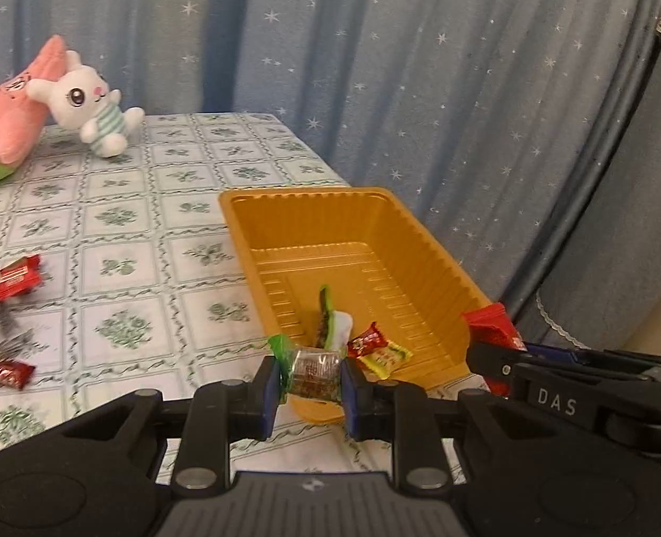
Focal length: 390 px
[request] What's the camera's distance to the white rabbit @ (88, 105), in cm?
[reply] 46.2 cm
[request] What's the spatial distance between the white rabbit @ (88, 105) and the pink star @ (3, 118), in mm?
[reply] 134 mm
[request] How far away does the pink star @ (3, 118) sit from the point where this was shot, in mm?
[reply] 368 mm
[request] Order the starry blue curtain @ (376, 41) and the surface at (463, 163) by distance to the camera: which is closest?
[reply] The starry blue curtain @ (376, 41)
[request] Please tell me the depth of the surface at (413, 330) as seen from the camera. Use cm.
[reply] 40.3 cm
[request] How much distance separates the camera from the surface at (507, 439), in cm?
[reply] 7.0 cm
